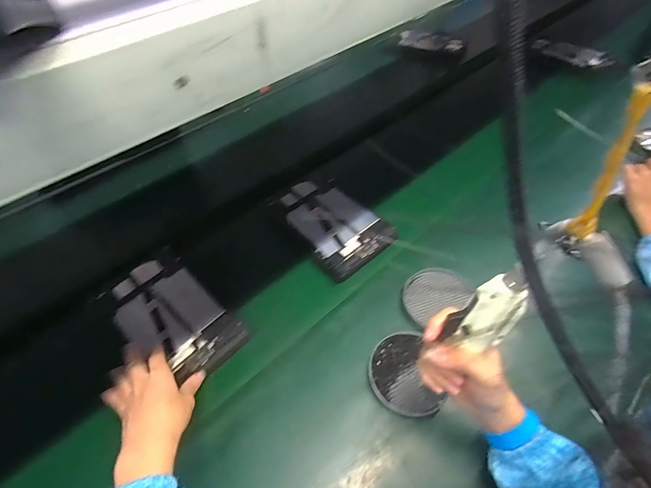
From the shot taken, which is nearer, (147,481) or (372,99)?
(147,481)

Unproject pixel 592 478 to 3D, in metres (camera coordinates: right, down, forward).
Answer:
(0.259, 0.228, 0.340)

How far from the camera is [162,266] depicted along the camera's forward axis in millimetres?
628

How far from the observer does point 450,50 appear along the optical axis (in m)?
1.125

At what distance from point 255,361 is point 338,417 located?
0.145 meters

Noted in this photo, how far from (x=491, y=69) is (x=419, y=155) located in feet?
1.254

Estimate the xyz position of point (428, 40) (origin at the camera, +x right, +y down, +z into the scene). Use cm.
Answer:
(33.5, -66.0, 113.8)

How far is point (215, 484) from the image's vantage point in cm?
42.8

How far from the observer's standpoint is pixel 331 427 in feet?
1.535

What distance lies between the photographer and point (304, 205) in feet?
2.307

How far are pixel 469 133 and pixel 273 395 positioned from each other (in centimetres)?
113.1

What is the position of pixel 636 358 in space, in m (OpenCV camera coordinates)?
(0.492, 0.181, 0.554)

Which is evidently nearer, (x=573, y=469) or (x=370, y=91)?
(x=573, y=469)

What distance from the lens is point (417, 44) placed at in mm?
1162

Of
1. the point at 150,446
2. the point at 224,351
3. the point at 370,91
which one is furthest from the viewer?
the point at 370,91

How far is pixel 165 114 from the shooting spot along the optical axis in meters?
0.206

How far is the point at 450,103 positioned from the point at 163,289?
1.117 m

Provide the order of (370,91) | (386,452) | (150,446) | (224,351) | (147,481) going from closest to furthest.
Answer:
(147,481) → (150,446) → (386,452) → (224,351) → (370,91)

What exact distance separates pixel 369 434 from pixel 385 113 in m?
1.171

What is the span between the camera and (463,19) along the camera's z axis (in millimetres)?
1043

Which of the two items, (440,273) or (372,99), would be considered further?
(372,99)

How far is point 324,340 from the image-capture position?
522mm

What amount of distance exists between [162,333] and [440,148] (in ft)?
3.823
